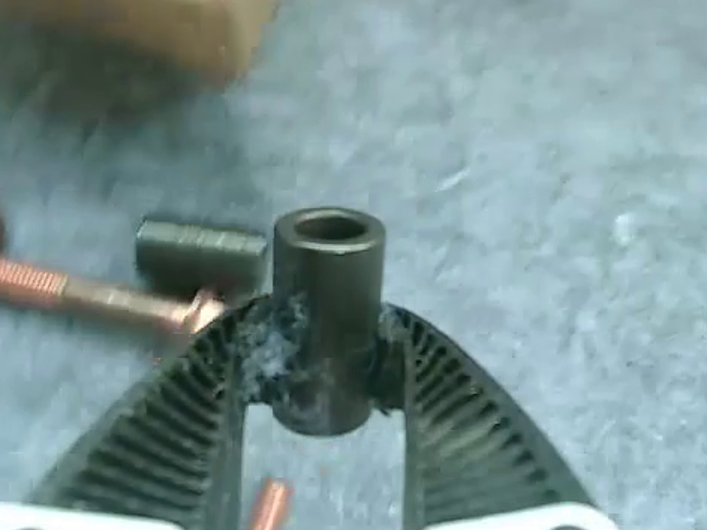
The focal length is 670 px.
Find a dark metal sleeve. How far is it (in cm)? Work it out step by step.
Position in the image: (330, 249)
Opposite edges: (324, 435), (330, 209)
Apparent size = sqrt((330 - 324)^2 + (435 - 209)^2) = 226 px
Actual size ≈ 3.7 cm
Distance from the camera = focal length * actual size / apparent size = 670 * 3.7 / 226 = 11.0 cm
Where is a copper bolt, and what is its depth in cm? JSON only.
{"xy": [270, 515], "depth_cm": 17.7}
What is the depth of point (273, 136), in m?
0.20
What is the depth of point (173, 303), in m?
0.18
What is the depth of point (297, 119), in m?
0.20
